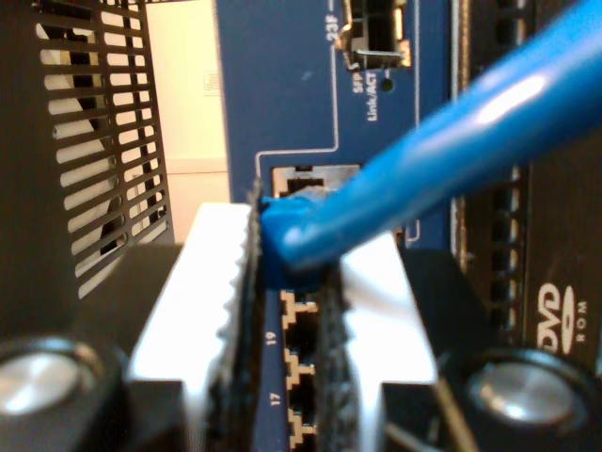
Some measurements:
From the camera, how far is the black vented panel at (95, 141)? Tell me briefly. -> Depth: 41.1 cm.
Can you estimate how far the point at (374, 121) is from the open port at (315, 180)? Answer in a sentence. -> The distance is about 1.7 cm.
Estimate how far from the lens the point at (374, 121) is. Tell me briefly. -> Somewhere near 11.4 cm.
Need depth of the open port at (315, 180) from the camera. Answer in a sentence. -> I'd estimate 11.7 cm.
